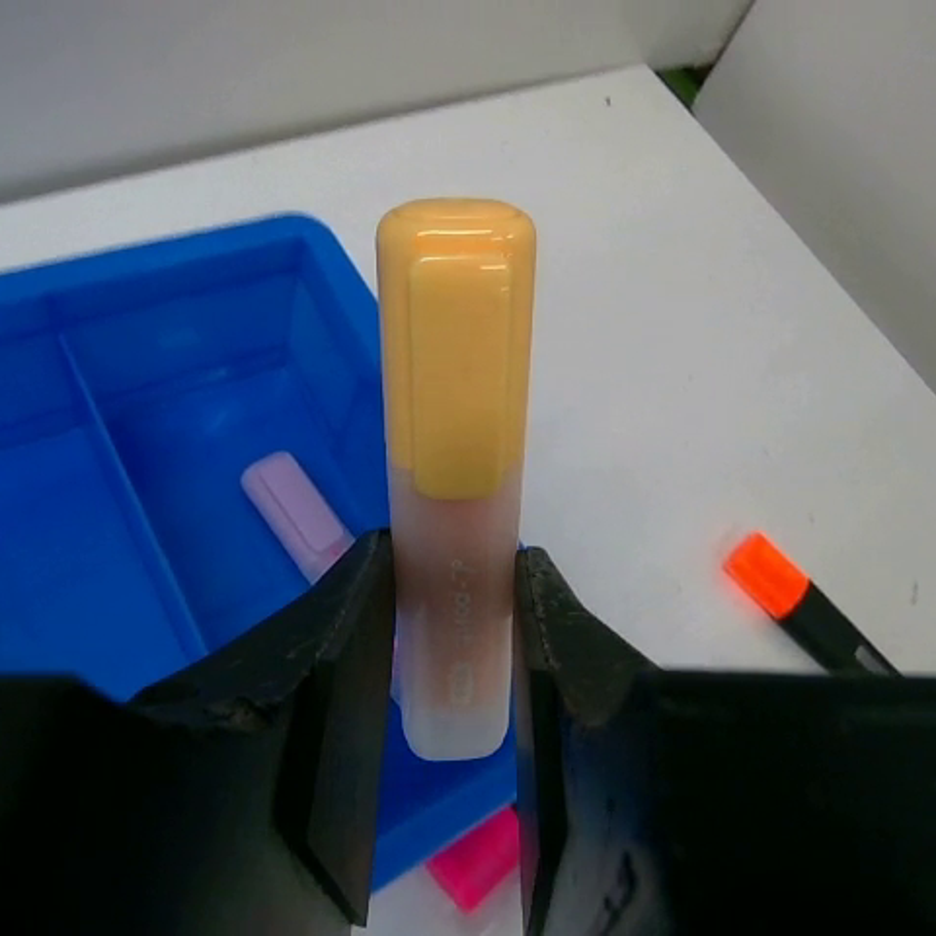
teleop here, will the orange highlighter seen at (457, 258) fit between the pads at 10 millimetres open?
No
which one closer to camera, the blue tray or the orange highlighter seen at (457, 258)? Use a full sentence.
Weighing the blue tray against the orange highlighter seen at (457, 258) for camera distance, the nearer is the orange highlighter.
